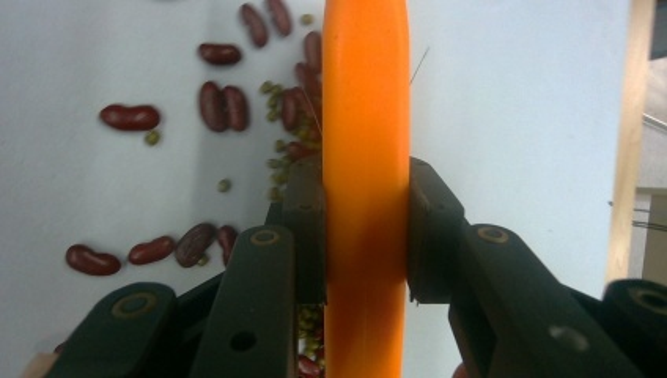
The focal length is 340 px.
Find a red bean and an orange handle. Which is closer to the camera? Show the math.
Red bean: pixel (96, 263), depth ≈ 11.0 cm
Orange handle: pixel (364, 37), depth ≈ 6.9 cm
Depths: 6.9 < 11.0
Answer: orange handle
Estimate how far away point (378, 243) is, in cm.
7.5
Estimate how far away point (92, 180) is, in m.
0.109
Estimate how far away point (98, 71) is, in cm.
10.8
